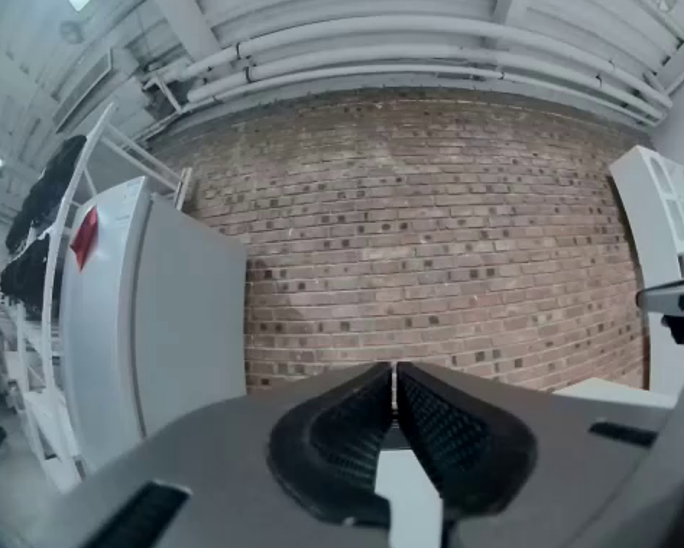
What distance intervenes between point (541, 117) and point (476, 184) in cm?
82.5

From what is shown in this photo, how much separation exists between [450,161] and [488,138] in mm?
305

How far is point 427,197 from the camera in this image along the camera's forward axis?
902 mm

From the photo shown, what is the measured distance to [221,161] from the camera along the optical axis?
1212mm

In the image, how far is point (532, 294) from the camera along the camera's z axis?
734 millimetres

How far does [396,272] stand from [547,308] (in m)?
0.72

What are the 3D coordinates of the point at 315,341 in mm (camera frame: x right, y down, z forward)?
(-113, 285, 918)

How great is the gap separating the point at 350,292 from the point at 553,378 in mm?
1008

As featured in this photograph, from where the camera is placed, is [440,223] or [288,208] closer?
[440,223]

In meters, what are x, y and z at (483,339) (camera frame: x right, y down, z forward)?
(0.569, 0.285, 0.765)

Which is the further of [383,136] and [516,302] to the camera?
[383,136]

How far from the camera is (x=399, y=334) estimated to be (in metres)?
0.85

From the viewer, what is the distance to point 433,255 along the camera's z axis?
86.2 centimetres

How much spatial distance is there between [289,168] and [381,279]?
0.75 m

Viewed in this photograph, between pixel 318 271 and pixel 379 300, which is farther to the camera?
pixel 318 271

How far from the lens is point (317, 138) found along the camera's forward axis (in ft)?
3.56

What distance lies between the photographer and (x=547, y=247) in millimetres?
736

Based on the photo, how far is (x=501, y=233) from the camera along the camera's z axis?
2.629ft

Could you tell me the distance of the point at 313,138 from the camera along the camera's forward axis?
3.578 feet

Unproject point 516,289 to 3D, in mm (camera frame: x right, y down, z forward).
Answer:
(747, 87, 755)

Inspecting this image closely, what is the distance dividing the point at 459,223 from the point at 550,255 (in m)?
0.49
